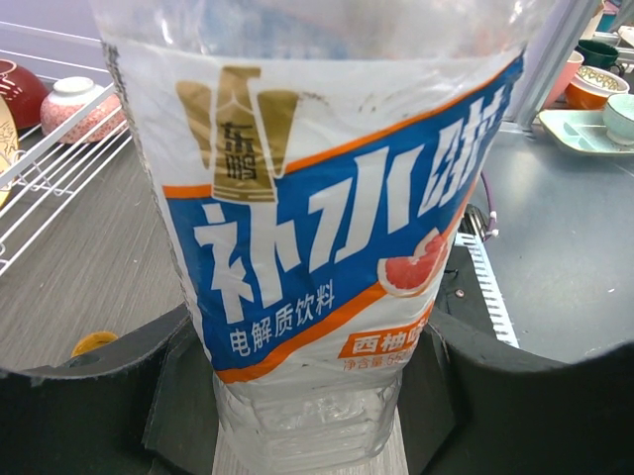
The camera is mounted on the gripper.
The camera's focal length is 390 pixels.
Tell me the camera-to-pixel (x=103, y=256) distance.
42.6 cm
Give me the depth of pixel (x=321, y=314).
7.0 cm
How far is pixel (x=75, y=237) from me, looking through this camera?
44.0 cm
